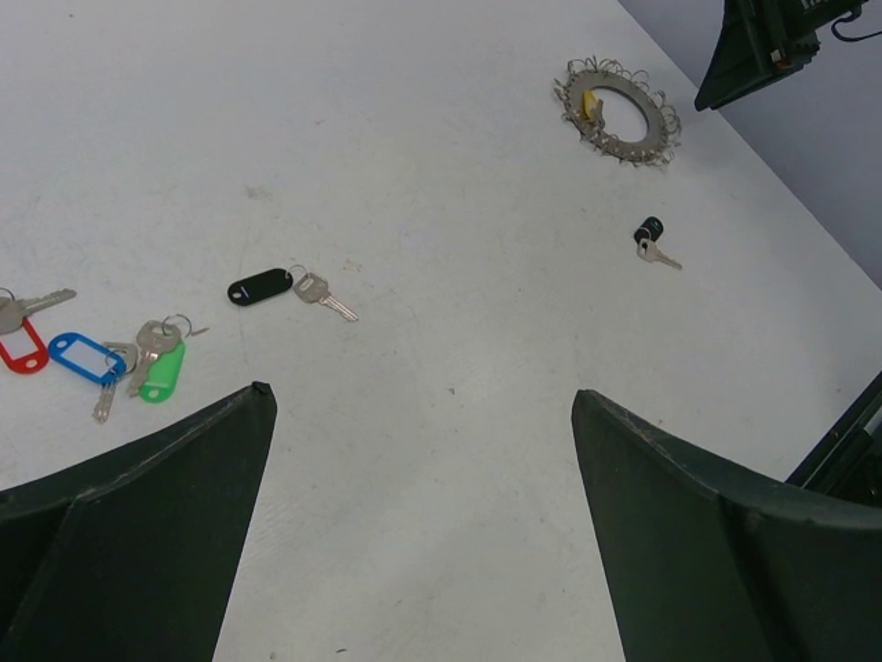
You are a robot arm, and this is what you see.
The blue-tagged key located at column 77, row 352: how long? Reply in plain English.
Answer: About 1.9 inches.
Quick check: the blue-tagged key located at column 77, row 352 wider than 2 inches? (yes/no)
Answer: no
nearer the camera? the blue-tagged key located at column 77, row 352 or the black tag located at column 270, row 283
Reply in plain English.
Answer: The blue-tagged key, it seems.
